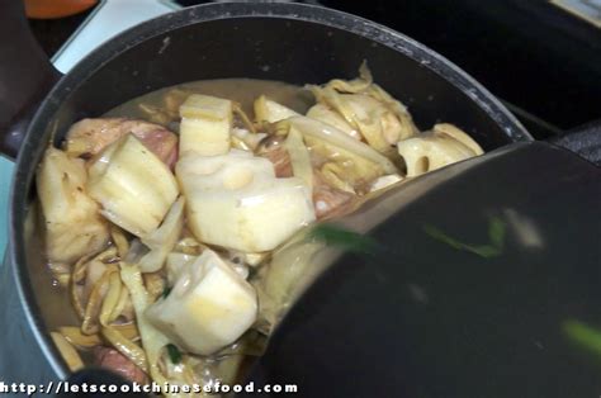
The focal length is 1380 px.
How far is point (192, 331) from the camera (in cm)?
57.5
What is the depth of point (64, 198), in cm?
60.1
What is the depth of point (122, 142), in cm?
62.5
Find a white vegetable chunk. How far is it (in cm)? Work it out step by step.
Pixel: (242, 202)
Opposite edges: (180, 183), (313, 219)
Span in the image = sqrt((313 - 180)^2 + (219 - 183)^2) = 138 px
True span: about 6.0 cm
Distance from the camera = focal length * true span / span in the image = 1380 * 6.0 / 138 = 60.0 cm
